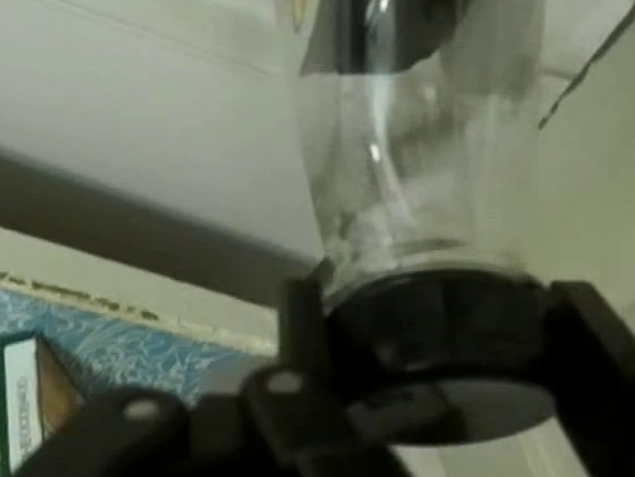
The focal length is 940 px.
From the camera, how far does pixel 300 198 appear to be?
470mm

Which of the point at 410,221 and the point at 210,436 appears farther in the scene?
the point at 410,221

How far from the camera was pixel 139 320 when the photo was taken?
0.337m

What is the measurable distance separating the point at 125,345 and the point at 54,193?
0.122 meters

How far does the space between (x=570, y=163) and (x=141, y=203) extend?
21.2 cm

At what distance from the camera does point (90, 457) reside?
0.107 m

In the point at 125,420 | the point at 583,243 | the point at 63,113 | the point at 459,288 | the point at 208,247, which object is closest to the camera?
the point at 125,420

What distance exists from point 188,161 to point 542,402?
0.999ft

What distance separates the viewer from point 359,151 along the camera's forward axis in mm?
160

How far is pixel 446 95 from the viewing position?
6.22 inches

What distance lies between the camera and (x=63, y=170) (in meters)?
0.424

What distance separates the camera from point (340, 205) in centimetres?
16.4

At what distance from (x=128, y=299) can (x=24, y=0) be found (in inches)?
4.82

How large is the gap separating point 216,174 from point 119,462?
34.4 centimetres

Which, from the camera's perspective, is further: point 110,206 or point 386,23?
point 110,206

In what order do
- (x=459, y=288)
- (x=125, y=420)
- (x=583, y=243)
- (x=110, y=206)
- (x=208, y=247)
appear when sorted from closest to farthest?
(x=125, y=420)
(x=459, y=288)
(x=583, y=243)
(x=110, y=206)
(x=208, y=247)

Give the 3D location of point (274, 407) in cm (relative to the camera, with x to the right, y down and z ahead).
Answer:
(-0.6, 2.2, 12.1)

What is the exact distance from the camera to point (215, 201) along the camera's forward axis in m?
0.460

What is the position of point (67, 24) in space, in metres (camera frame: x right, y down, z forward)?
(-0.099, -0.084, 0.365)

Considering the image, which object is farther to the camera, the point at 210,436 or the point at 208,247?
the point at 208,247

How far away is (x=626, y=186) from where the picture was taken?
1.003ft

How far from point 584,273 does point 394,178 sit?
0.580 ft

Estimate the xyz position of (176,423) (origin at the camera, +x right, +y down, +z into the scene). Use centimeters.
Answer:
(-1.8, 2.3, 11.7)
